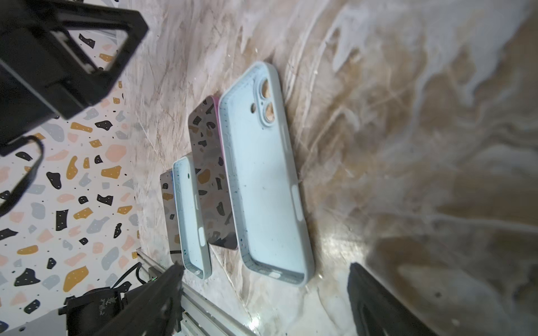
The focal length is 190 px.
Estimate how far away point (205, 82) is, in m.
0.216
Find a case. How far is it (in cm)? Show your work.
Pixel: (275, 249)
Endpoints: (242, 76), (281, 280)
Size in the image = sqrt((281 - 242)^2 + (280 - 76)^2) = 208 px
Actual size: about 15.3 cm
Distance = focal length * actual size / size in the image = 190 * 15.3 / 208 = 14.0 cm
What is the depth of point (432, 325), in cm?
8.2
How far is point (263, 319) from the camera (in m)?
0.168
